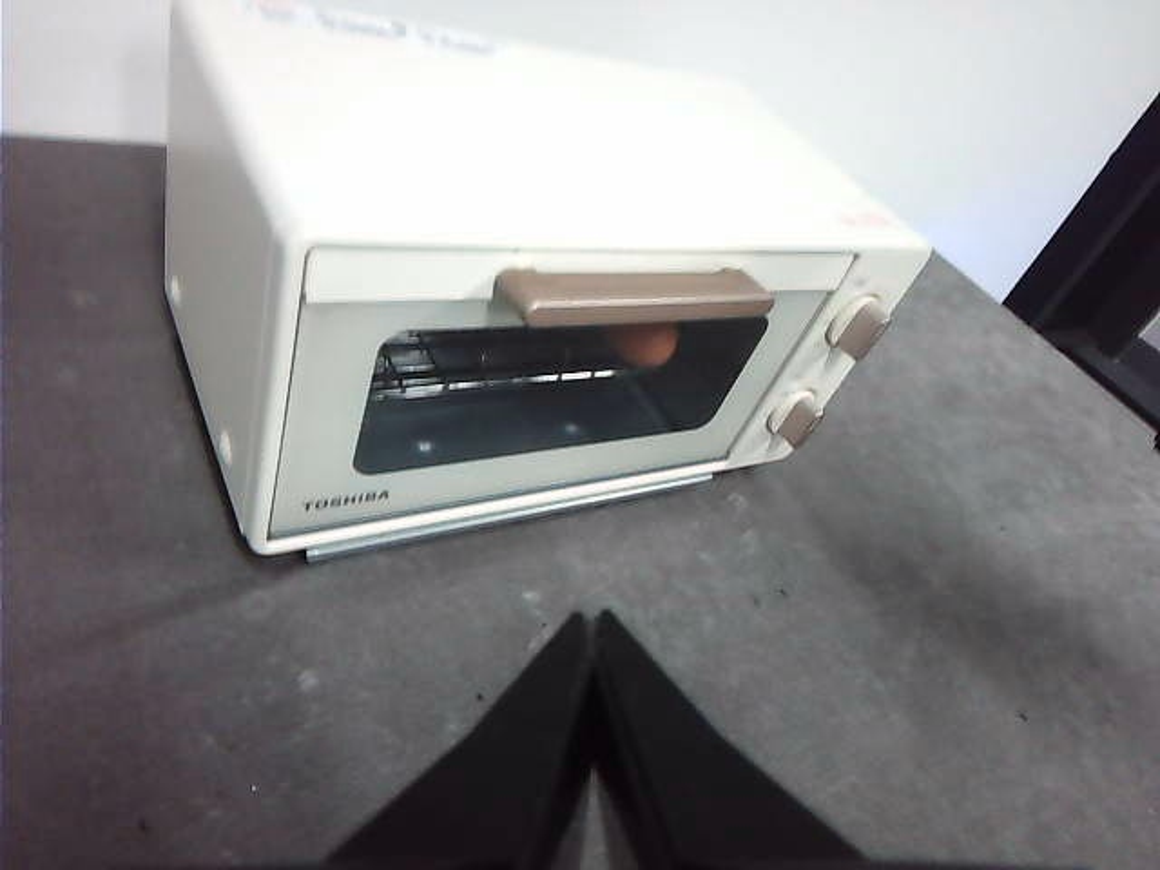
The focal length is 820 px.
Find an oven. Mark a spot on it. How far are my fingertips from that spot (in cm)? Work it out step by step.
Where the fingertips would meet: at (600, 633), depth: about 12.3 cm
Oven: at (455, 164), depth: about 34.4 cm
Forward = object depth - fingertip depth = 34.4 - 12.3 = 22.1 cm
Right of the fingertips: about -5.9 cm
Down from the fingertips: about -14.3 cm
Straight-line distance = sqrt(forward^2 + right^2 + down^2) = sqrt(22.1^2 + (-5.9)^2 + (-14.3)^2) = 27.0 cm
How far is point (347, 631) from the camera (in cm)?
40.2
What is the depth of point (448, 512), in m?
0.436
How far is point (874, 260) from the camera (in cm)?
45.2
